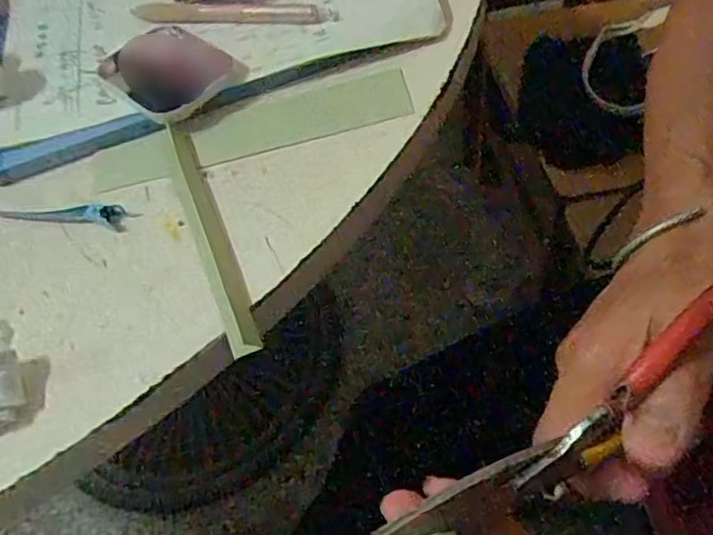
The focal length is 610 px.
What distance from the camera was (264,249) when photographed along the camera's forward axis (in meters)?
0.314

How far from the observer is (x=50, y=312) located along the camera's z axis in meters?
0.311

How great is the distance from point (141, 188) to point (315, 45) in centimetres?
14.0

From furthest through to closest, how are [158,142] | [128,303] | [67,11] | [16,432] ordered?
[67,11] → [158,142] → [128,303] → [16,432]

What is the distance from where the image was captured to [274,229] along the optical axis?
1.044ft

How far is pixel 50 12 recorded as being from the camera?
46.0cm

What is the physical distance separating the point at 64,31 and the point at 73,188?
15.2cm

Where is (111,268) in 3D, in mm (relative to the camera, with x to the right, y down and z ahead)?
(-125, -1, 324)

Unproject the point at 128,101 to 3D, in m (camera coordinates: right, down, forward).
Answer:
(-0.137, -0.101, 0.373)

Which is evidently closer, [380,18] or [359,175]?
[359,175]

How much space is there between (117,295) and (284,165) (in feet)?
0.358

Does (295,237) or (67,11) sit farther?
(67,11)

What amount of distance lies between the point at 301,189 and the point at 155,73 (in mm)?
134

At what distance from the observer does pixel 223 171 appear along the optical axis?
0.351 meters

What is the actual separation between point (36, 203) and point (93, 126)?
56mm

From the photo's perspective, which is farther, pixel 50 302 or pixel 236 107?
pixel 236 107

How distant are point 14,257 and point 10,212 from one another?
3.4cm

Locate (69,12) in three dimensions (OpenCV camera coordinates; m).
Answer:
(-0.210, -0.189, 0.454)

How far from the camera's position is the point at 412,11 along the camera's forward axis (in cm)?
39.3

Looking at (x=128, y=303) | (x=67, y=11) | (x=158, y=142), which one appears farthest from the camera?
(x=67, y=11)

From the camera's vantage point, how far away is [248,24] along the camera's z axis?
0.403 m

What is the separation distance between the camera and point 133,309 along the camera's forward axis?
1.009ft

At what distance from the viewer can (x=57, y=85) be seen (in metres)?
0.396
